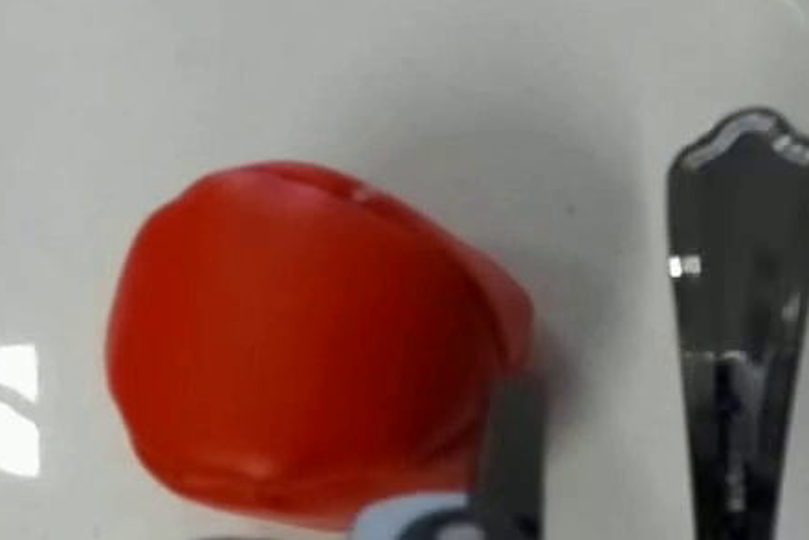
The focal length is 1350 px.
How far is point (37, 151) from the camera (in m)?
0.236
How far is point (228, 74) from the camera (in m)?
0.233
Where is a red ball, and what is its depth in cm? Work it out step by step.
Pixel: (303, 340)
Opposite edges: (232, 511), (377, 190)
Size in pixels = sqrt((377 - 232)^2 + (511 - 190)^2) = 352 px
Real size: about 4.7 cm
Distance from the camera = focal length * real size / size in pixels = 1350 * 4.7 / 352 = 18.0 cm
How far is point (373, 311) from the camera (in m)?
0.175
